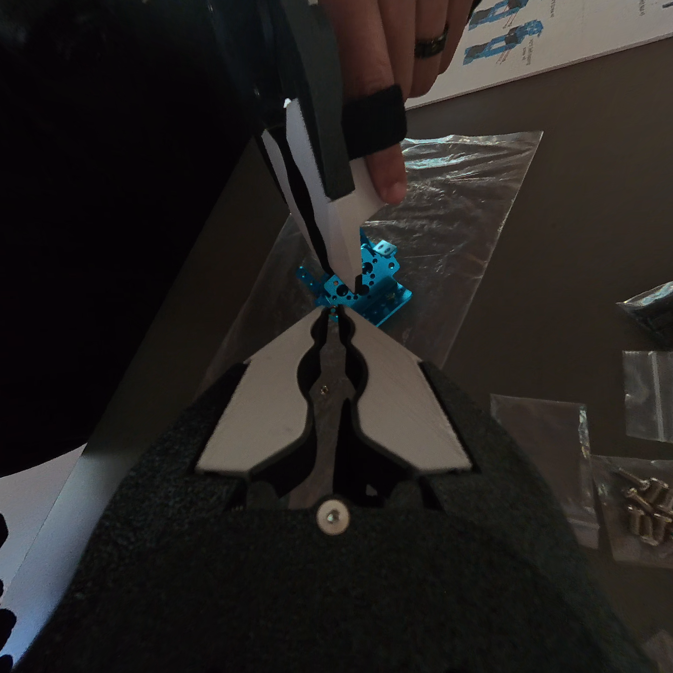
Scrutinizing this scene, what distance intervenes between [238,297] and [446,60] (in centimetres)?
21.5

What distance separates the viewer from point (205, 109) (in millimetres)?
287

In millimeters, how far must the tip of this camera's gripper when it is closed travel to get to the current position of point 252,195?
220

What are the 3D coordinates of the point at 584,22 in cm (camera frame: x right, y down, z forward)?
(17.2, -21.7, 19.6)

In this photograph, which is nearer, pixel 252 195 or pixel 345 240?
pixel 345 240

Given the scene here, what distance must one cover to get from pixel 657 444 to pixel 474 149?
0.664 ft

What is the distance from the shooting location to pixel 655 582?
10.9cm

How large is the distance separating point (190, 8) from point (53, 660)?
0.410 meters

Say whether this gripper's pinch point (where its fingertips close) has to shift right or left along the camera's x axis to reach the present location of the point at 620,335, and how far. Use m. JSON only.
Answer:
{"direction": "right", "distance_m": 0.138}

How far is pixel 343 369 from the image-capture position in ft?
0.637

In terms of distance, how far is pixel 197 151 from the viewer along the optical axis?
292mm

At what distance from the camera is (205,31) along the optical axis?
0.887ft

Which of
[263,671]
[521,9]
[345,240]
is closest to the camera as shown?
[263,671]

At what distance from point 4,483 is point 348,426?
1.404 m

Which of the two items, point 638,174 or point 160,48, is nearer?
point 638,174

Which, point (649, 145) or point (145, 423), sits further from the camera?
point (145, 423)

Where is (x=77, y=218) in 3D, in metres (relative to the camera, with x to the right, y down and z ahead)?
(-0.207, -0.095, 0.226)

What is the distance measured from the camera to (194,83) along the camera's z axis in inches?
10.69

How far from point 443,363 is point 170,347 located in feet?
0.837

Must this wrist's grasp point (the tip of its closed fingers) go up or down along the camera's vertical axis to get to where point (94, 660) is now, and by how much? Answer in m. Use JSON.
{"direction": "down", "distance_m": 0.058}

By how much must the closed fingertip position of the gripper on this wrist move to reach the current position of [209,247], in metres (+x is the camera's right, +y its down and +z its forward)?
(-0.136, -0.081, 0.153)

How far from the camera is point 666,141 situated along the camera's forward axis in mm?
154

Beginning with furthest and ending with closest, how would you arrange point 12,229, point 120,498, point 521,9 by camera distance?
1. point 521,9
2. point 12,229
3. point 120,498

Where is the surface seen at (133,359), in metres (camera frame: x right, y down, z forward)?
(-0.217, 0.024, 0.301)

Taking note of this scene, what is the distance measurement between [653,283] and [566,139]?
0.106 meters

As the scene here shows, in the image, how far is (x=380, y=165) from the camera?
138mm

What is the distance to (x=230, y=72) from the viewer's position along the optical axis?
15.2cm
